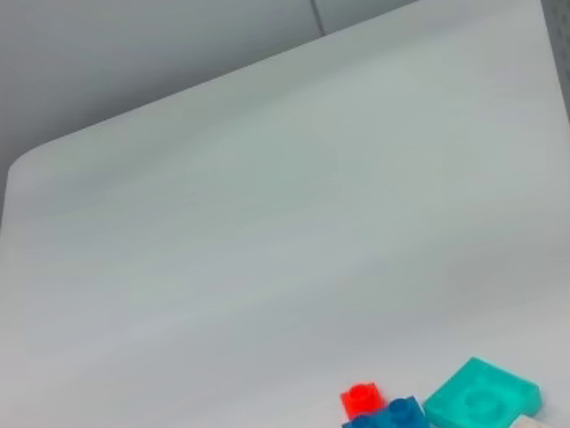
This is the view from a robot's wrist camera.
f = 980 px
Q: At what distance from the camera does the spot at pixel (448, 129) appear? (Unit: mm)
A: 584 mm
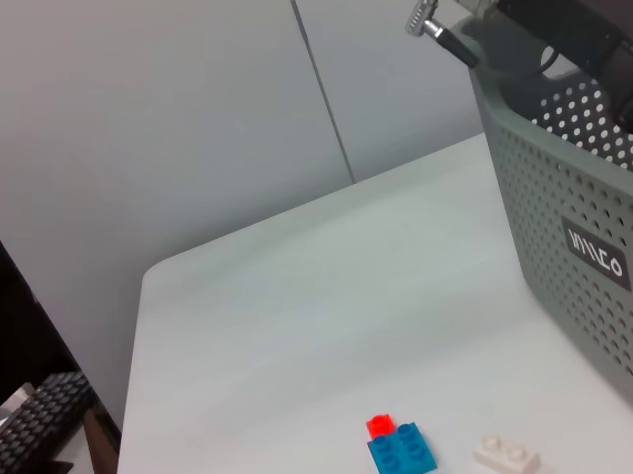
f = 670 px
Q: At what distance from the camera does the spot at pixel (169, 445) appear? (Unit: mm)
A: 495 mm
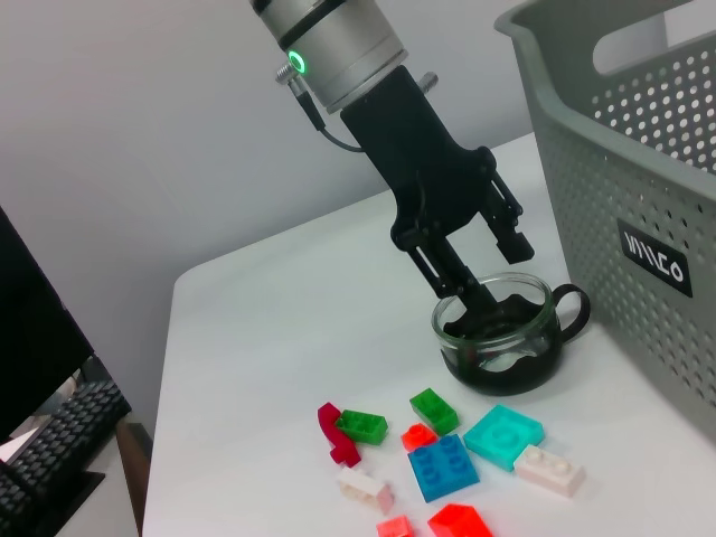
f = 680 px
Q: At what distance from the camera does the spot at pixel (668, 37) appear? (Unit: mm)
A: 751 mm
